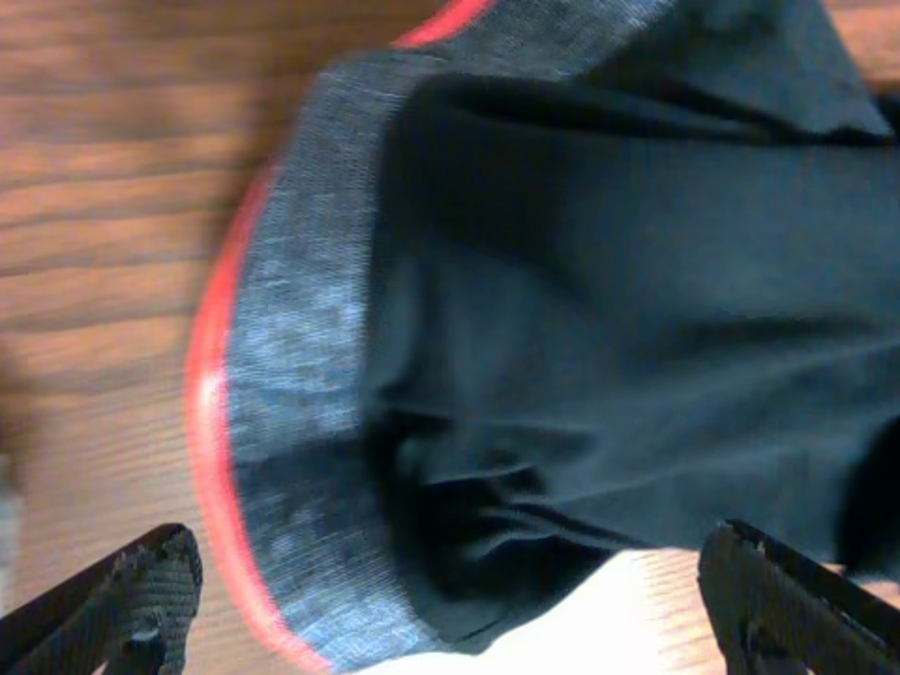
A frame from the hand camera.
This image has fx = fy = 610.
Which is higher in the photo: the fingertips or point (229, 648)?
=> The fingertips.
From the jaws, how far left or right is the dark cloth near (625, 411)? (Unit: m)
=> Right: 0.054 m.
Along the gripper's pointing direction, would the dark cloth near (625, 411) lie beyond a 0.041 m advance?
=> Yes.
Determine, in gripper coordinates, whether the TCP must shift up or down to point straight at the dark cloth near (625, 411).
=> Down.
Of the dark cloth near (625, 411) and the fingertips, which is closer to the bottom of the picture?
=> The fingertips.
